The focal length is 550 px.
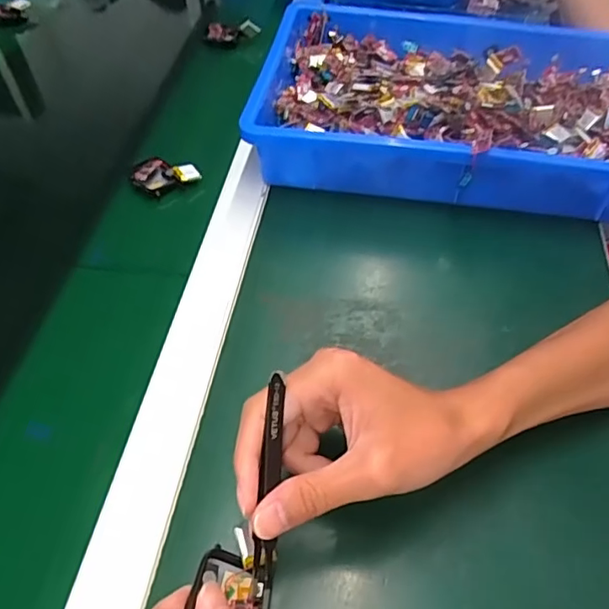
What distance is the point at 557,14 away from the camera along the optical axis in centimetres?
80.2

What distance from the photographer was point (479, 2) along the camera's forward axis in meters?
0.74

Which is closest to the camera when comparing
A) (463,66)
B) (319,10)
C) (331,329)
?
(331,329)

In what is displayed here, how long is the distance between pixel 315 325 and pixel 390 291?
0.07m

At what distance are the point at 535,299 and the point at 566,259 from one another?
0.06m

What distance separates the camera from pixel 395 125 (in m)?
0.50

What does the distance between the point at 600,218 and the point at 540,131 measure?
9.1 centimetres

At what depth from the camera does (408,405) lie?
279mm

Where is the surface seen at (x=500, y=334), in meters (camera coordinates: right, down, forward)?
(0.148, 0.024, 0.402)

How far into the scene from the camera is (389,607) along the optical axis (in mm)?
282

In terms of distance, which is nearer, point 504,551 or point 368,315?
point 504,551

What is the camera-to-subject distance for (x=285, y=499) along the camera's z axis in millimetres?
257

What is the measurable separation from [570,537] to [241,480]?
197mm

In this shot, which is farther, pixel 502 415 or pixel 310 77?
pixel 310 77

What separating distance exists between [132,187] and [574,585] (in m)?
0.47

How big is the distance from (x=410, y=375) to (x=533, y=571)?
146 millimetres

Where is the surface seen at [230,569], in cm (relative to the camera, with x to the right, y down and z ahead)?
(-3.8, 14.0, 27.9)

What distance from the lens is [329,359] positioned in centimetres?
27.5

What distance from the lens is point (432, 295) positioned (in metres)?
0.43

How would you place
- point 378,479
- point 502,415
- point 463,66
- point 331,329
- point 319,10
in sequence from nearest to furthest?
1. point 378,479
2. point 502,415
3. point 331,329
4. point 463,66
5. point 319,10

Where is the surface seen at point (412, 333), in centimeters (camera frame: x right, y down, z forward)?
(8.1, 2.3, 40.5)

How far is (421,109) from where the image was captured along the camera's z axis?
0.47 m

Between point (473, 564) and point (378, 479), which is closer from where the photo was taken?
point (378, 479)
